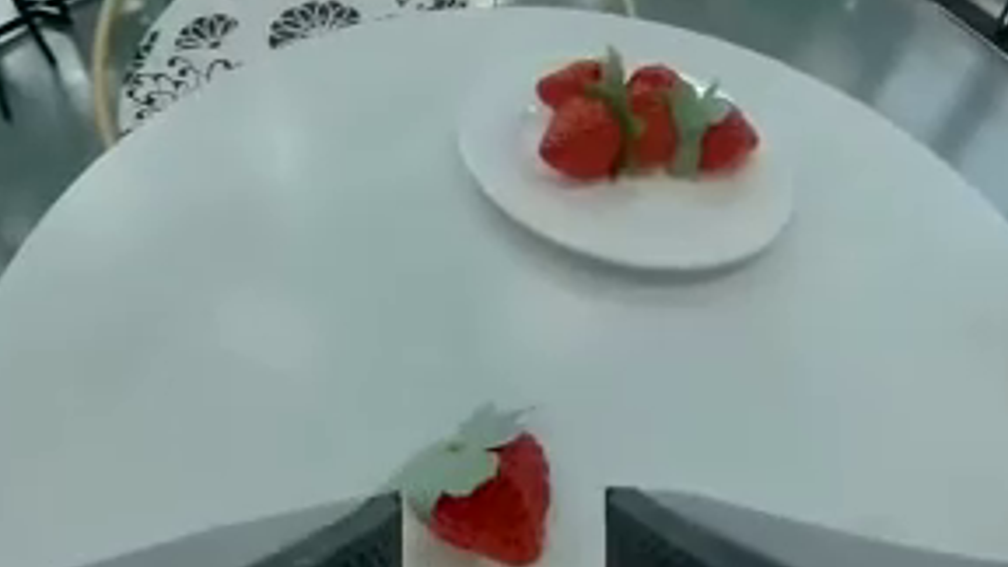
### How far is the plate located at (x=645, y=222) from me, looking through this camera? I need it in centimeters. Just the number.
20.1

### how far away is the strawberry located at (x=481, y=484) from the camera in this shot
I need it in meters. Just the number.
0.107

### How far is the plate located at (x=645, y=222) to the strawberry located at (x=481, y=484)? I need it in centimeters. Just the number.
12.6

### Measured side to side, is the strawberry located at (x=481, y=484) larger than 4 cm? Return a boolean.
False

